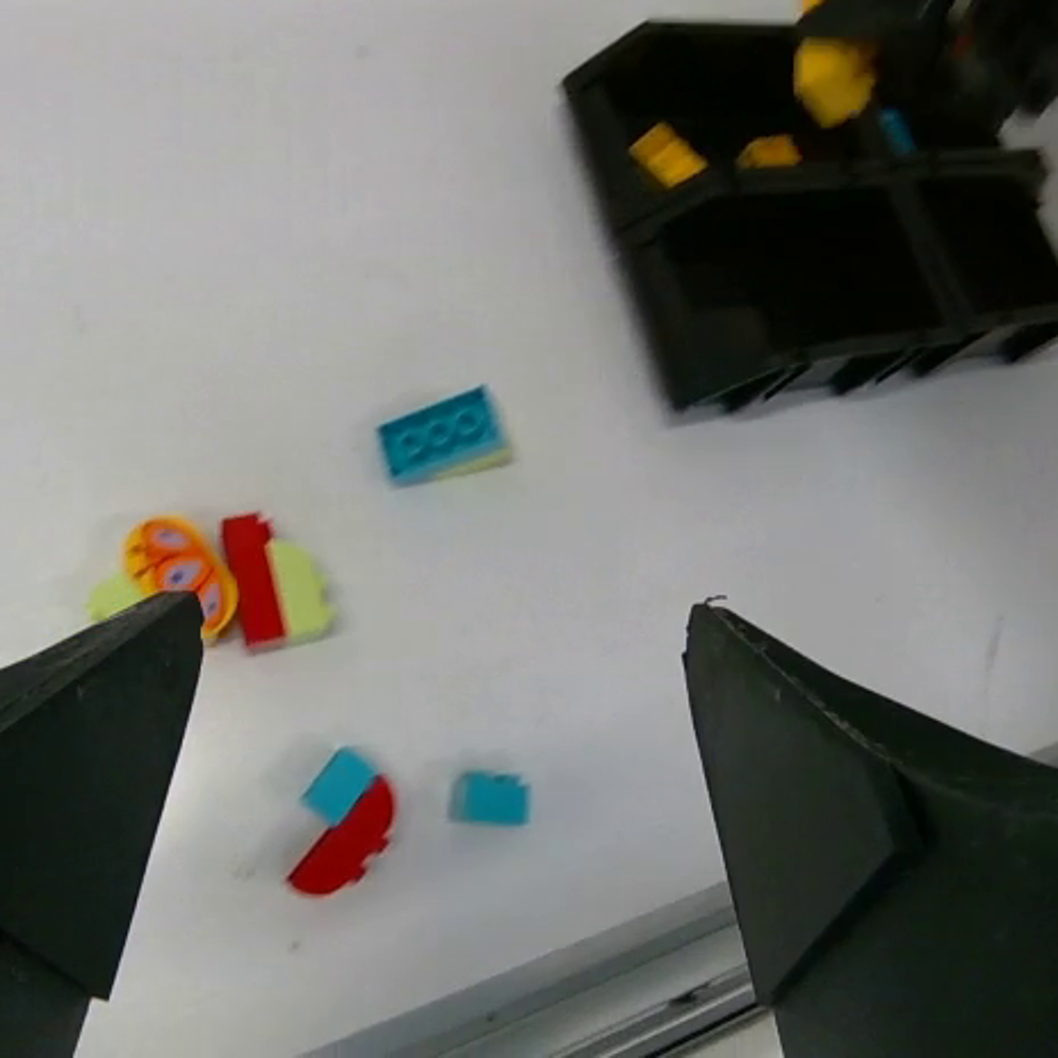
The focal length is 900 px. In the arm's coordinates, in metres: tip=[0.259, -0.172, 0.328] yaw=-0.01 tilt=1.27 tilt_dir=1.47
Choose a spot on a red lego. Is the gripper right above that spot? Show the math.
Red lego: pixel (334, 863)
Where the gripper would land: (270, 777)
Gap right in the image: about 0.029 m
Gap up in the image: about -0.038 m
Image right, in the arm's axes = (cos(yaw), sin(yaw)) = (cos(-0.01), sin(-0.01)) = (1.000, -0.010)
Image up, in the arm's axes = (-sin(yaw), cos(yaw)) = (0.010, 1.000)
Move = gap right * image right + gap up * image up = 0.029 * (1.000, -0.010) + (-0.038) * (0.010, 1.000) = (0.029, -0.038) m
New position = tip + move = (0.259, -0.172) + (0.029, -0.038) = (0.288, -0.210) m
Distance to move = sqrt(0.029^2 + (-0.038)^2) = 0.048 m
Lined up (within 0.02 m)? 0.048 >= 0.02, so no
